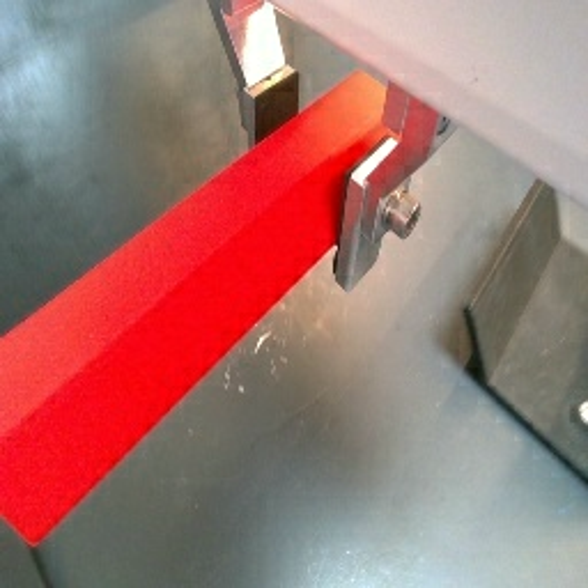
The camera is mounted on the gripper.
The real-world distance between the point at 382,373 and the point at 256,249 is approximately 12.4 cm.
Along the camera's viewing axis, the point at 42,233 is 17.3 cm out.
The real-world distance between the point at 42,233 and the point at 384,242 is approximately 20.3 cm.
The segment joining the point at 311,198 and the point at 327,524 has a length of 11.8 cm.
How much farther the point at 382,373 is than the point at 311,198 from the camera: 8.7 cm.
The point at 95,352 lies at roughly 8.8 cm from the camera.
